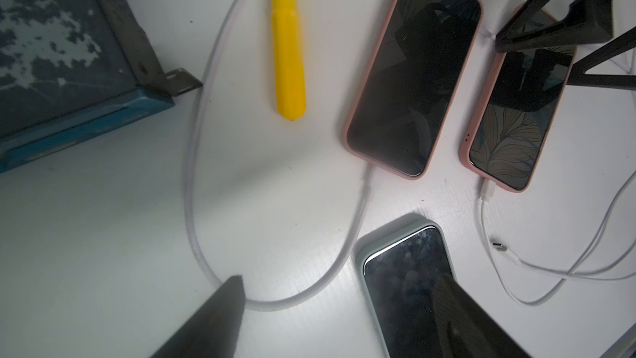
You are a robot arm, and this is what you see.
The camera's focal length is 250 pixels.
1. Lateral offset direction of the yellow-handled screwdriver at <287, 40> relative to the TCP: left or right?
Left, as far as I can tell.
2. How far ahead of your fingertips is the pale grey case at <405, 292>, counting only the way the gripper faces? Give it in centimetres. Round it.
About 6 centimetres along the axis.
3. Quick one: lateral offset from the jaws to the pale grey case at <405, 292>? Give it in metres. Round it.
Best guess: 0.05 metres to the right.
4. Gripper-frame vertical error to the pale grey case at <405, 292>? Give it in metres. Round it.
The gripper's vertical error to the pale grey case at <405, 292>, expressed in its own frame, is 0.09 metres down.
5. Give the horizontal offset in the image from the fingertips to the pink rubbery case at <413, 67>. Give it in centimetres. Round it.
Roughly 6 centimetres to the right for the pink rubbery case at <413, 67>.
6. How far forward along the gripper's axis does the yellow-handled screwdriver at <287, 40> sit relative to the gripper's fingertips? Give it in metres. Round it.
Still 0.11 metres.
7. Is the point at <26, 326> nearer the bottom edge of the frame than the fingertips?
Yep.
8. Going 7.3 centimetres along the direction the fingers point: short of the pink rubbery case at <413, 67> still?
yep
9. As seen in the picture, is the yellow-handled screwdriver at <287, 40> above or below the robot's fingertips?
In the picture, the yellow-handled screwdriver at <287, 40> is above the robot's fingertips.
